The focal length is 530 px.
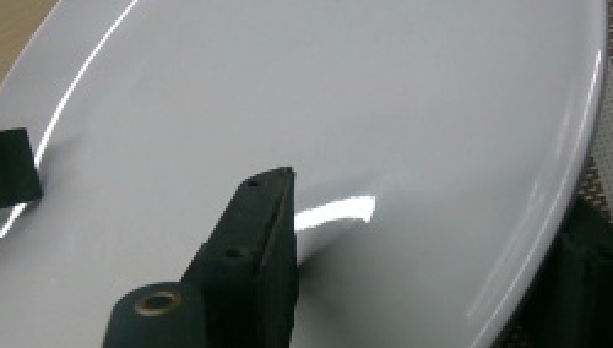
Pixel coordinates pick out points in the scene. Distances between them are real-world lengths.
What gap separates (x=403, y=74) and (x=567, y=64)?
0.111 ft

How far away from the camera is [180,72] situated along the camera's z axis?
17.5 centimetres

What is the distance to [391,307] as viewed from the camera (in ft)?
0.275

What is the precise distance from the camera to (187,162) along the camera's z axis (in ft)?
0.517

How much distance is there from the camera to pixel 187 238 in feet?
0.453

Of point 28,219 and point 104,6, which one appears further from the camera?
point 104,6

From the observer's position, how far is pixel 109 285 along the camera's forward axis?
0.141 meters

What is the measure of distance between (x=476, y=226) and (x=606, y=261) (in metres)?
0.022

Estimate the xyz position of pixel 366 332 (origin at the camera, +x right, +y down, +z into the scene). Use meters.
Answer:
(0.010, 0.025, 0.083)

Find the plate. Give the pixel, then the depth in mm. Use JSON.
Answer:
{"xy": [327, 40], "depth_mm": 135}

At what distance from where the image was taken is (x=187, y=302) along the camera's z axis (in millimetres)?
69

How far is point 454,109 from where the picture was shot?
9.4 centimetres

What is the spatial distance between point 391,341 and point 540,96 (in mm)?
46

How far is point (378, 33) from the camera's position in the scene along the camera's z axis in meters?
0.120

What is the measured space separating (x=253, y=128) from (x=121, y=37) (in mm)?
84

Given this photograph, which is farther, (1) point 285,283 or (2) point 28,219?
(2) point 28,219

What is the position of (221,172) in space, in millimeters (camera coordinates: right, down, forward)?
(-22, 0, 146)

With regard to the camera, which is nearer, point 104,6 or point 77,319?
point 77,319
